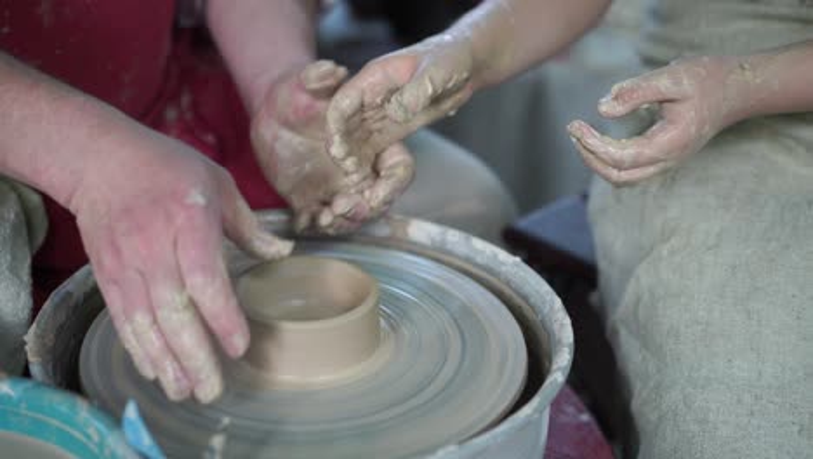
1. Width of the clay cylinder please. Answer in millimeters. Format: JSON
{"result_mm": 92}
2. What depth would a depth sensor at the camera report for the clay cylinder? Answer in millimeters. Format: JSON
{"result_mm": 1011}
